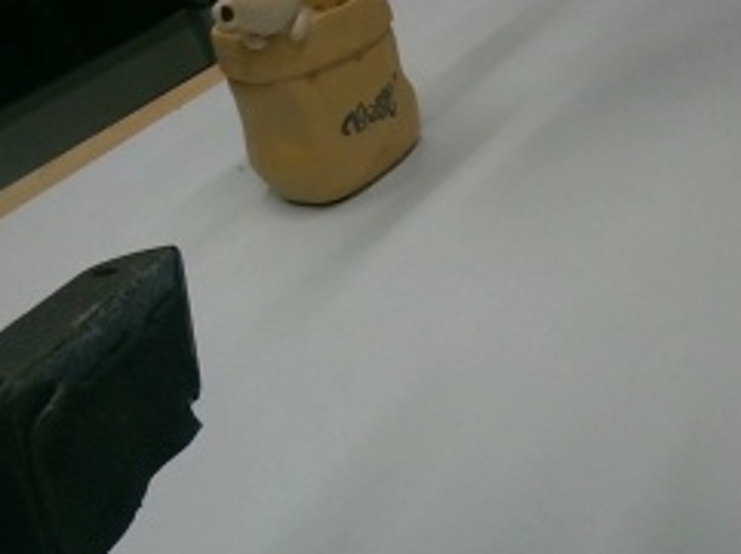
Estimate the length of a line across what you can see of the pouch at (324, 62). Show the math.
Physical size ≈ 7.4 cm
Edges: (231, 90), (396, 42)
Size in pixels = √((396 - 231)² + (90 - 42)²) = 172 px
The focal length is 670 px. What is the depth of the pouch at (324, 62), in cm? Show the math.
Distance = focal length · physical size / size in pixels = 670 · 7.4 / 172 = 28.8 cm
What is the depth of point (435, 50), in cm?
42.2
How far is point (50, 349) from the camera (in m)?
0.070
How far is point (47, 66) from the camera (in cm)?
156.9
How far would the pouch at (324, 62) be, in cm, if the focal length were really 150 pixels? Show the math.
Distance = focal length · physical size / size in pixels = 150 · 7.4 / 172 = 6.5 cm
